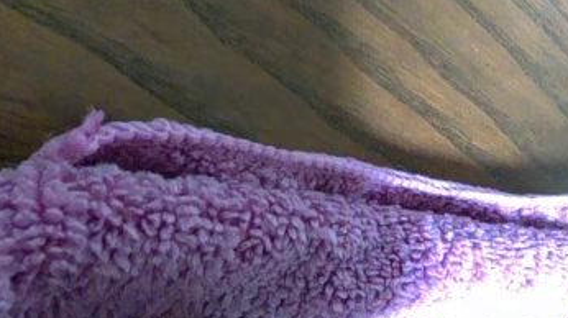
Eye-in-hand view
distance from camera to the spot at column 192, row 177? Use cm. Close to 8.6 cm.
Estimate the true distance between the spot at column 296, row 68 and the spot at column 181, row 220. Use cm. They're about 4.1 cm apart.
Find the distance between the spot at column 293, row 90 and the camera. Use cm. Roughly 10.5 cm from the viewpoint.
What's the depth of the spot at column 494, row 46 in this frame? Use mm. Roughly 146 mm.
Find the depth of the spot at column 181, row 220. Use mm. That's 79 mm.
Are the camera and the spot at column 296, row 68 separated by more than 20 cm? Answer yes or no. no
